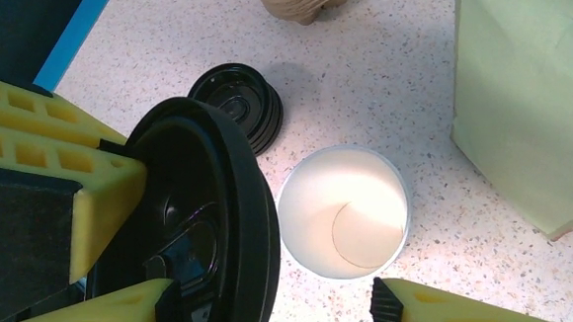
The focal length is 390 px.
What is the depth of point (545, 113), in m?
0.165
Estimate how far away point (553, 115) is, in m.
0.162
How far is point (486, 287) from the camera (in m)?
0.294
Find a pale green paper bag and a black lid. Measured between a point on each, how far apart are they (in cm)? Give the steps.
Pale green paper bag: pixel (520, 46), depth ≈ 15.3 cm
Black lid: pixel (234, 88), depth ≈ 39.4 cm
Gap across the image ≈ 13.8 cm
Depth gap = 39.4 - 15.3 = 24.1 cm
Distance = √(gap across the image² + depth gap²) = √(13.8² + 24.1²) = 27.8 cm
